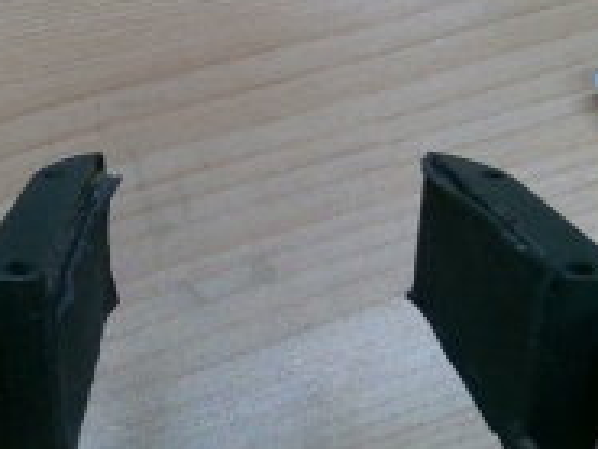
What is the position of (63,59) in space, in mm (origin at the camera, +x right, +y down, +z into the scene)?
(-63, -44, 180)

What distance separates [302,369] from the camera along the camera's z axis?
14.8 cm

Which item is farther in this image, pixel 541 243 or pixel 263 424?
pixel 263 424

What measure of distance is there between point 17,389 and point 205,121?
0.112 metres

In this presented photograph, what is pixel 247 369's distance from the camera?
0.147 meters

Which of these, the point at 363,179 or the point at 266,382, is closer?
the point at 266,382

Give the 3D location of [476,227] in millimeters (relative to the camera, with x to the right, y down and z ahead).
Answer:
(21, 0, 90)

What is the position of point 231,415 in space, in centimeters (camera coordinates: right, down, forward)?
(-1.4, 3.8, 14.2)

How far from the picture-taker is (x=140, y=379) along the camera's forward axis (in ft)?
0.470

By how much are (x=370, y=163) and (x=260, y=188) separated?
0.092 feet

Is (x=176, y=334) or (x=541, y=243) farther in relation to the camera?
(x=176, y=334)

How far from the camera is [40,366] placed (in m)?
0.072

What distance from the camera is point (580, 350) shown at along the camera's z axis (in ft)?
0.258

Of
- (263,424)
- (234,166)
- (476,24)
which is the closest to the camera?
(263,424)

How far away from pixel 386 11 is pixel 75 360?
0.149 m

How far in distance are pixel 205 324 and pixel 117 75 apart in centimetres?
7.2

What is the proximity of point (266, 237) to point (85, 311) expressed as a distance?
0.256ft

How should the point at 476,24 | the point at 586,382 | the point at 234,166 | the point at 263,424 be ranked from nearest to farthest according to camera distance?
the point at 586,382 → the point at 263,424 → the point at 234,166 → the point at 476,24

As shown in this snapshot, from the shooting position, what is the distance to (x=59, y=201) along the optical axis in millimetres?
85

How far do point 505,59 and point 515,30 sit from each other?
0.038 feet

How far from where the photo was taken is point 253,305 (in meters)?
0.154

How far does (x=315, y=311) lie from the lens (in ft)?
0.507

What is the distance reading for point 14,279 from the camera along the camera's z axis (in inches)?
2.72
